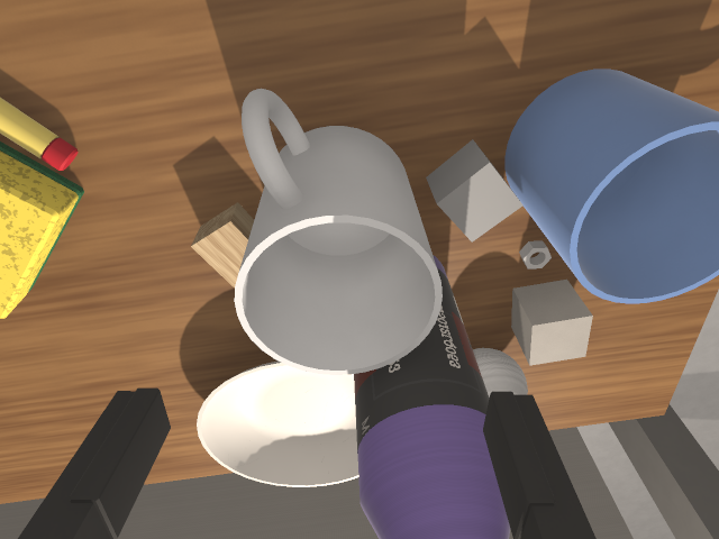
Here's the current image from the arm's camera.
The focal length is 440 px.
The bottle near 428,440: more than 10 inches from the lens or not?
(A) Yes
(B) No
(B)
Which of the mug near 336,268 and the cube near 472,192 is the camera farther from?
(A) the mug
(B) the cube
(A)
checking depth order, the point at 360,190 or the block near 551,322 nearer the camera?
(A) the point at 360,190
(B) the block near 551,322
(A)
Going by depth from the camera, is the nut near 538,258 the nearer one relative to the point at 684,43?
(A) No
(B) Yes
(A)
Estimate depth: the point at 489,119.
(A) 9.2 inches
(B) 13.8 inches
(A)
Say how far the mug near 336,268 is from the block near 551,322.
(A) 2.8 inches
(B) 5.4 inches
(B)
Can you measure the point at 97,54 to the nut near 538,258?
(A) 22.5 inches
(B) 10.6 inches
(B)
